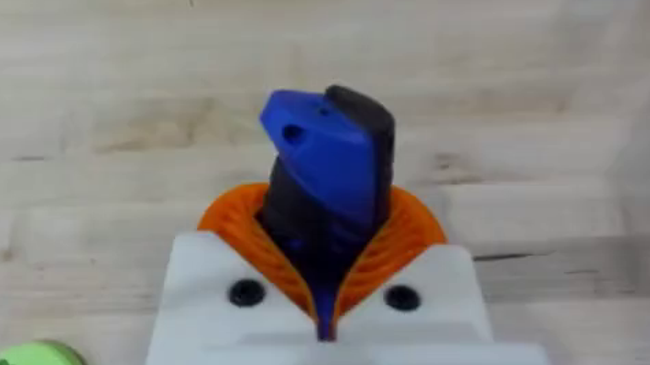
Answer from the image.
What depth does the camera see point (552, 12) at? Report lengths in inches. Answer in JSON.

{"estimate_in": 16.8}

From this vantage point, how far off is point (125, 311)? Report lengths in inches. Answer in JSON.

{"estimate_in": 16.2}

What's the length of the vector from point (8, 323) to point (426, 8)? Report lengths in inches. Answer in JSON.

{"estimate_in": 17.6}

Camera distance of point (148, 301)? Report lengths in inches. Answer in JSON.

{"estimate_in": 16.2}

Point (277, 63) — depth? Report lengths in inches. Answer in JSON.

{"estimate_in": 17.4}

